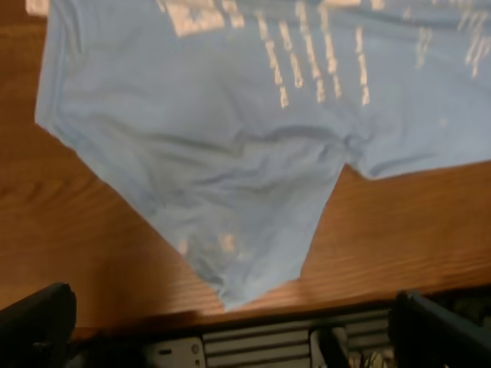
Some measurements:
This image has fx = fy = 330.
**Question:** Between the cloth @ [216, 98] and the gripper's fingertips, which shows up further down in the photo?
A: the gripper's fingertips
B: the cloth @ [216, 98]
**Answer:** A

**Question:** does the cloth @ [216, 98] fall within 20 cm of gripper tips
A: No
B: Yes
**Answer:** A

